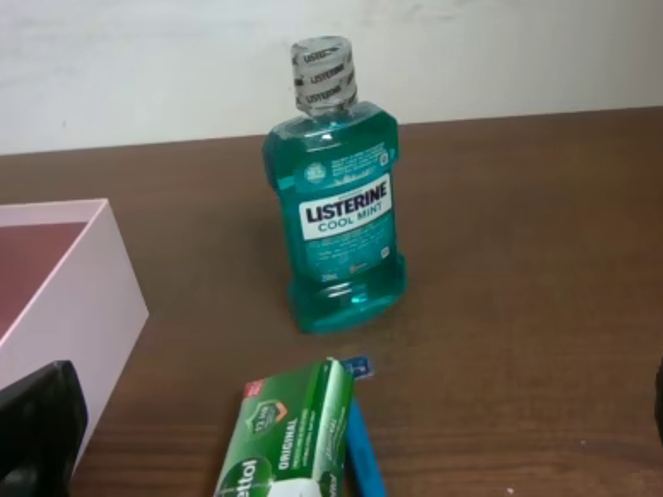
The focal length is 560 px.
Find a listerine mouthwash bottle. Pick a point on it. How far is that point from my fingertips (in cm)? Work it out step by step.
Where the fingertips would meet: pixel (347, 391), depth ≈ 9.5 cm
Listerine mouthwash bottle: pixel (332, 147), depth ≈ 28.9 cm
Ahead = object depth - fingertip depth = 28.9 - 9.5 = 19.4 cm
Right of the fingertips ≈ -0.8 cm
Down from the fingertips ≈ -5.6 cm
Total distance = √(ahead² + right² + down²) = √(19.4² + (-0.8)² + (-5.6)²) = 20.2 cm
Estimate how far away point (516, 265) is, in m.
0.390
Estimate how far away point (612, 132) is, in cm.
56.1
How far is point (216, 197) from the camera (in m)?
0.516
